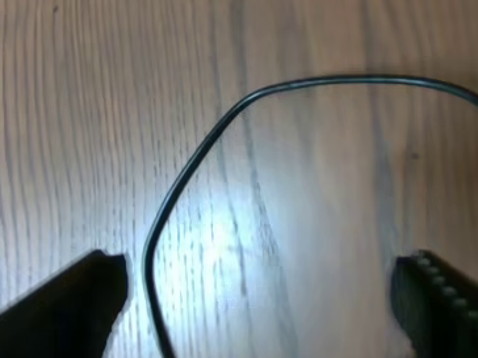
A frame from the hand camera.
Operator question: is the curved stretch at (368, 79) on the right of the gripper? Yes.
